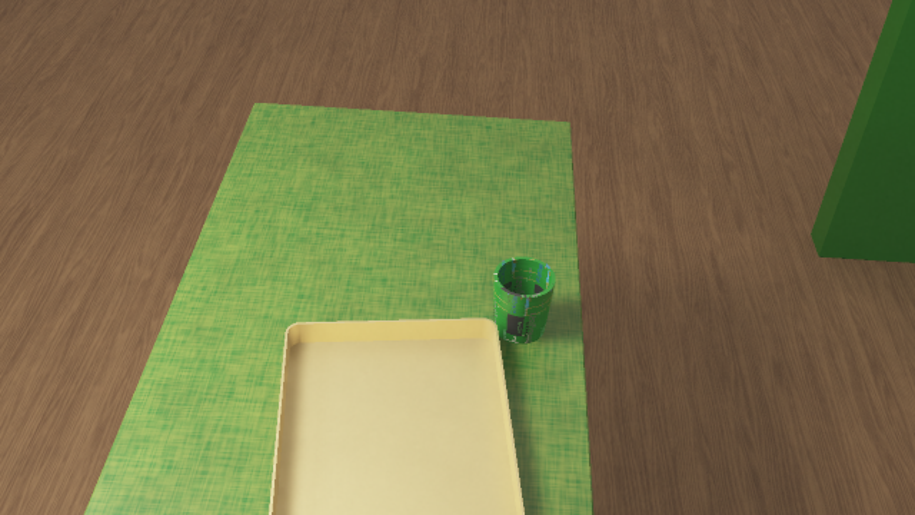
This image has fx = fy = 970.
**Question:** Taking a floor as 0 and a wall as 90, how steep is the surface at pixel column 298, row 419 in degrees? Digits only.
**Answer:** 0

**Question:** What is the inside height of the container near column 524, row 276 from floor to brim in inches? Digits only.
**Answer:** 3.0

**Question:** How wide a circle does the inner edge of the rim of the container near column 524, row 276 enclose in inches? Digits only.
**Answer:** 2.5

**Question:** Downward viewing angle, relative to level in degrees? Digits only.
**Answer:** 40

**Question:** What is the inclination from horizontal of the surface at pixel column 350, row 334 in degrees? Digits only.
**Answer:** 88

